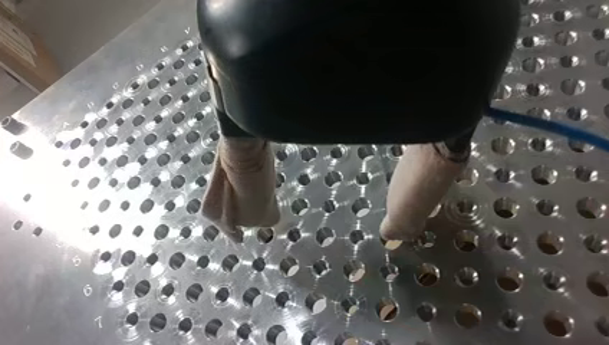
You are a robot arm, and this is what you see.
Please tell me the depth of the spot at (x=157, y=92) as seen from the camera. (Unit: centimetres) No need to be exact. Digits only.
26

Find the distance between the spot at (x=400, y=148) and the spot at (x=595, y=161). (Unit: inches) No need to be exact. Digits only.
3

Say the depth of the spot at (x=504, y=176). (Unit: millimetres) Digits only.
173

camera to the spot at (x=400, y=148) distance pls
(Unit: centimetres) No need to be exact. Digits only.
19

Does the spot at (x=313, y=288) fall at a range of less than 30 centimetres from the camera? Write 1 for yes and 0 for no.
1

